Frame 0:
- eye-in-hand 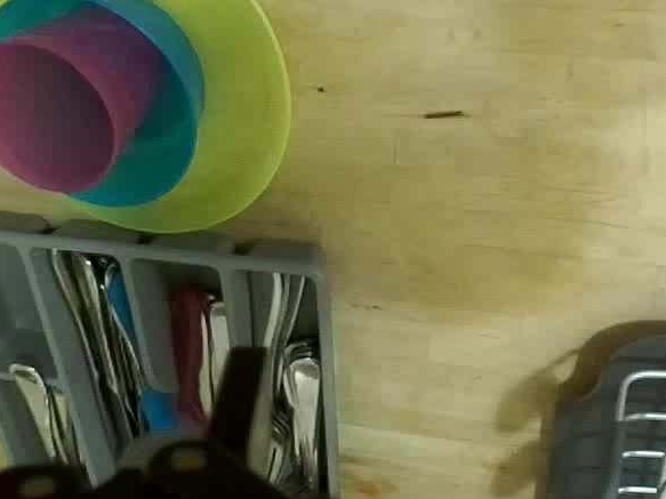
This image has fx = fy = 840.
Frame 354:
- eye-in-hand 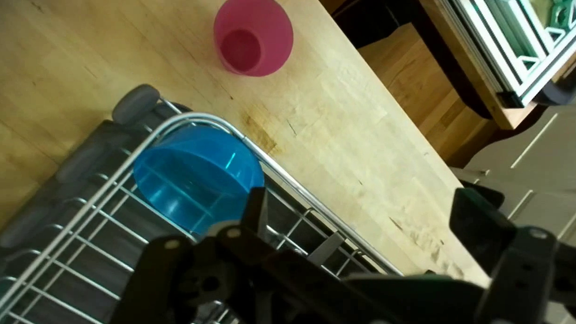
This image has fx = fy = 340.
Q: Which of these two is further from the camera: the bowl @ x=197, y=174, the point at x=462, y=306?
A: Between the point at x=462, y=306 and the bowl @ x=197, y=174, the one that lies farther from the camera is the bowl @ x=197, y=174.
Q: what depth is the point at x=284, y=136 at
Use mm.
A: In this image, the depth of the point at x=284, y=136 is roughly 432 millimeters.
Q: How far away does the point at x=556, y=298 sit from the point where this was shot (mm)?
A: The range from the camera to the point at x=556, y=298 is 114 millimeters.
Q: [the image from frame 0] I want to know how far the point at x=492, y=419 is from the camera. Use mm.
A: The point at x=492, y=419 has a depth from the camera of 552 millimeters.
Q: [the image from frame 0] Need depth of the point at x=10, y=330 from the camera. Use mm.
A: The depth of the point at x=10, y=330 is 591 millimeters.
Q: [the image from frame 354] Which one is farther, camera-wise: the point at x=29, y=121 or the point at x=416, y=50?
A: Measured from the camera, the farther of the point at x=29, y=121 and the point at x=416, y=50 is the point at x=416, y=50.
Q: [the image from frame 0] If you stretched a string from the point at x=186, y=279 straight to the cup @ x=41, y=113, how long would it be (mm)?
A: A string stretched from the point at x=186, y=279 to the cup @ x=41, y=113 would measure 147 millimeters.
